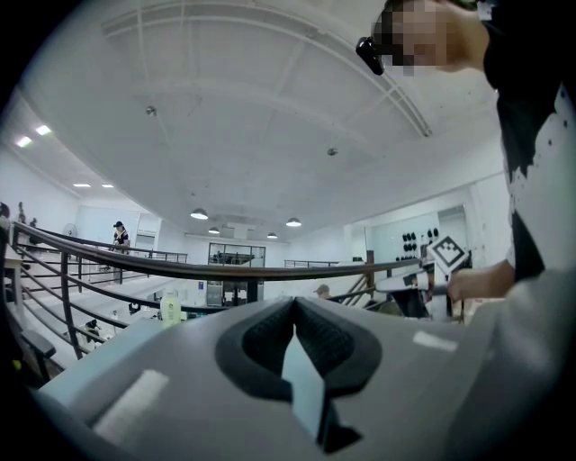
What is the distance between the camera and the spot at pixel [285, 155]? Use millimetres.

about 3212mm

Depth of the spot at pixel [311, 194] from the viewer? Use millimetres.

about 4918mm

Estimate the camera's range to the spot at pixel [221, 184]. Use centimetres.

about 423.0cm

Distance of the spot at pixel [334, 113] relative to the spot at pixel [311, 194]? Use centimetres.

about 299.7cm

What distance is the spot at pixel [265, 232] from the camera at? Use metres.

about 7.329m

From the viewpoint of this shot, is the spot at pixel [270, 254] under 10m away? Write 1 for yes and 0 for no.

1

